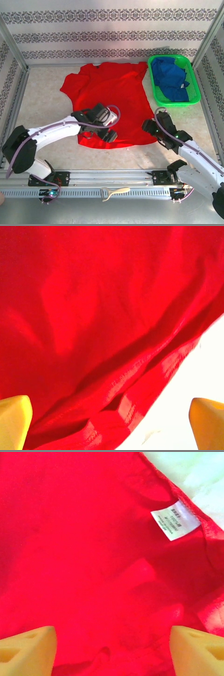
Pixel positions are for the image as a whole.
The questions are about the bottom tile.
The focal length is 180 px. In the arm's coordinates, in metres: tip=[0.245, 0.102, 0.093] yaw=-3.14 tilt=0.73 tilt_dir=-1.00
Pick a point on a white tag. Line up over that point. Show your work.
White tag: at (175, 518)
Going straight down, the gripper lands at: (151, 616)
Error right in the picture ≈ 0.026 m
Error up in the picture ≈ 0.085 m
Picture right, in the arm's axes = (cos(yaw), sin(yaw)) = (cos(-3.14), sin(-3.14)) = (-1.000, -0.002)
Picture up, in the arm's axes = (-sin(yaw), cos(yaw)) = (0.002, -1.000)
Move = error right · picture right + error up · picture up = 0.026 · (-1.000, -0.002) + 0.085 · (0.002, -1.000) = (-0.026, -0.085) m
Goal = tip + move = (0.245, 0.102) + (-0.026, -0.085) = (0.219, 0.017) m
Distance to move = √((-0.026)² + (-0.085)²) = 0.089 m
Already lined up (within 0.02 m)? 0.089 ≥ 0.02, so no
